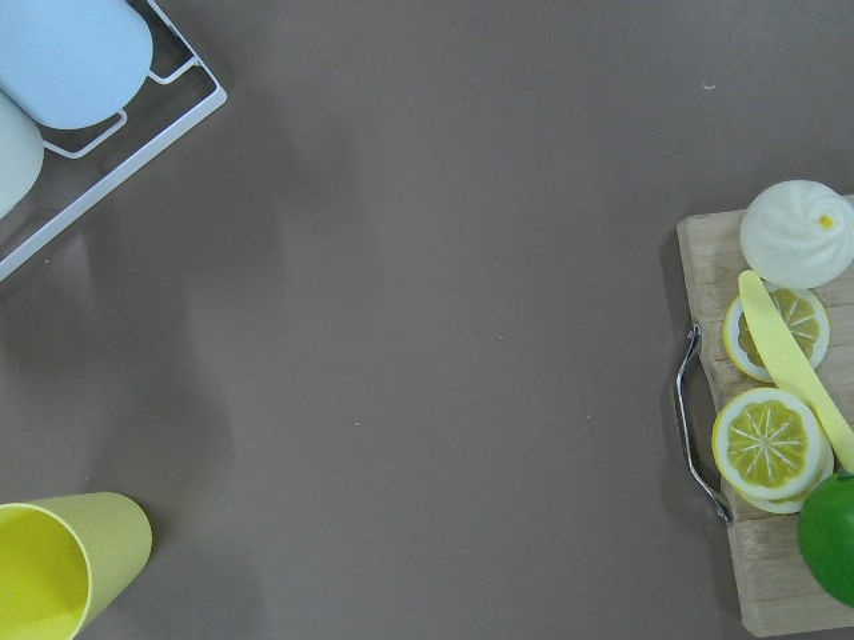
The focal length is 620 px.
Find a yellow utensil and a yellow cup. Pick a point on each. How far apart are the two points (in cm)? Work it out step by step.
Yellow utensil: pixel (790, 370), depth ≈ 33.6 cm
Yellow cup: pixel (48, 583), depth ≈ 34.3 cm
Difference across the image ≈ 42.5 cm
Depth difference = 34.3 - 33.6 = 0.7 cm
Distance = √(difference across the image² + depth difference²) = √(42.5² + 0.7²) = 42.5 cm
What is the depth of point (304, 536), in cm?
36.6
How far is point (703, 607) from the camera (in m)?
0.353
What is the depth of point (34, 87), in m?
0.286
